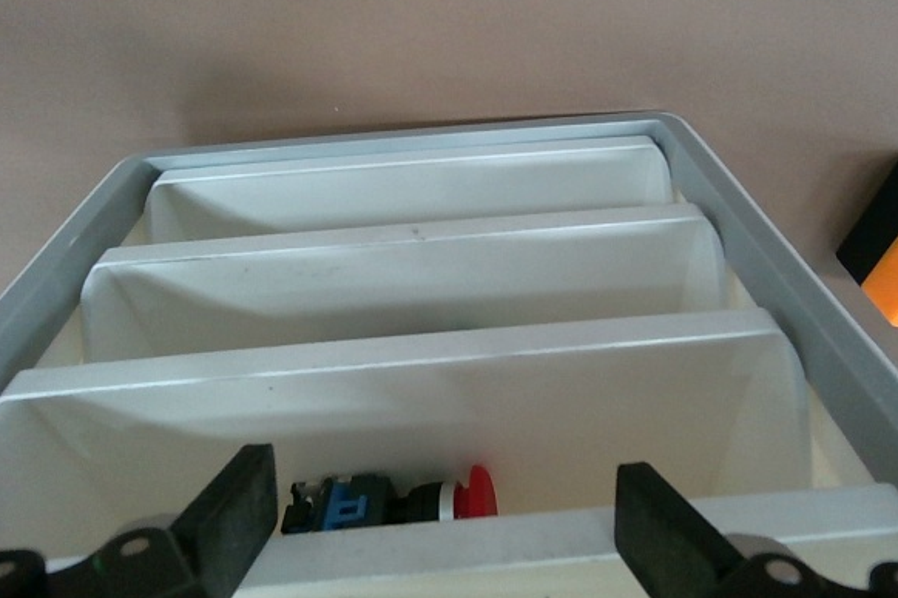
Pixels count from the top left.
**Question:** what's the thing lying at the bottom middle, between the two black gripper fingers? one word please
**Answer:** button

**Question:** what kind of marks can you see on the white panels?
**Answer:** there are a few small dark specks on them.

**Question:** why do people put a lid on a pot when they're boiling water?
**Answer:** it keeps the heat in so the water boils faster.

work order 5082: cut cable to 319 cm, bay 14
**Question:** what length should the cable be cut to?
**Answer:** 319 cm

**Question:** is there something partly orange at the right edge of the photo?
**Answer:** yes, there's a black and orange thing poking in at the right edge.

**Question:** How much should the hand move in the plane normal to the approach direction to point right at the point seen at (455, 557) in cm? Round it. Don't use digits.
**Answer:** Right by zero centimetres, then down by one centimetre.

